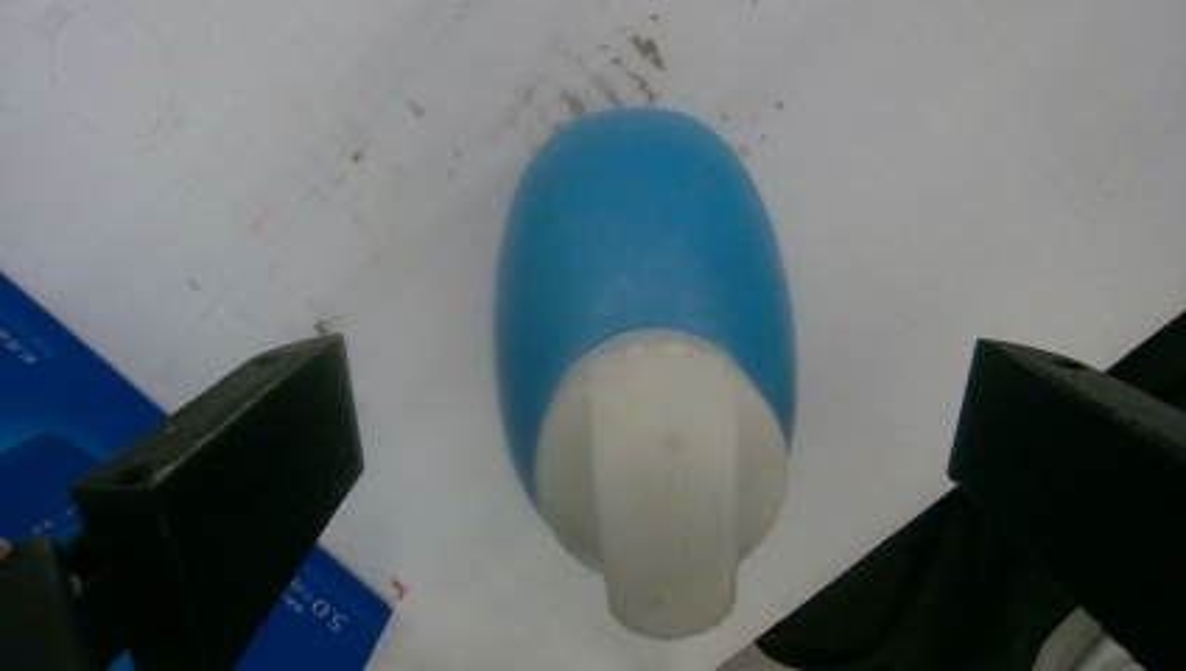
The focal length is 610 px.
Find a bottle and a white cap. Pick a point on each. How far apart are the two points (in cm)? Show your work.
Bottle: at (644, 331), depth ≈ 8.1 cm
White cap: at (661, 457), depth ≈ 7.1 cm
Difference across the image ≈ 1.5 cm
Depth difference = 8.1 - 7.1 = 1.0 cm
Total distance = sqrt(difference across the image^2 + depth difference^2) = sqrt(1.5^2 + 1.0^2) = 1.8 cm
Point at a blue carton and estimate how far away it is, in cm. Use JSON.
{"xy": [76, 412], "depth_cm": 24.6}
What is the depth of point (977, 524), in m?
0.402
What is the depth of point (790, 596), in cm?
30.0
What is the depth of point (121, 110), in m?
0.246
